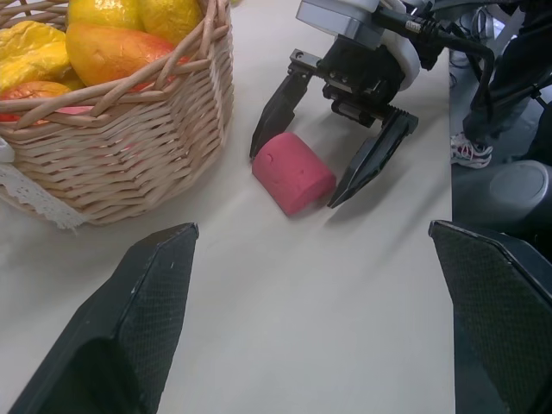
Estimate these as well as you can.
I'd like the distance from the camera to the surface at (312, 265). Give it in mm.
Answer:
The depth is 223 millimetres.
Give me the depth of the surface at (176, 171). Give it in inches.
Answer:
Around 8.1 inches.
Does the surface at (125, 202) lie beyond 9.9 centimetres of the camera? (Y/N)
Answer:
Y.
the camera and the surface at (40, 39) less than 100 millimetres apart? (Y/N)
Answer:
N.
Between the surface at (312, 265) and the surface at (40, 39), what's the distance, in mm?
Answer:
Approximately 249 millimetres.
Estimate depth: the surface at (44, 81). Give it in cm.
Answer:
Close to 23.4 centimetres.
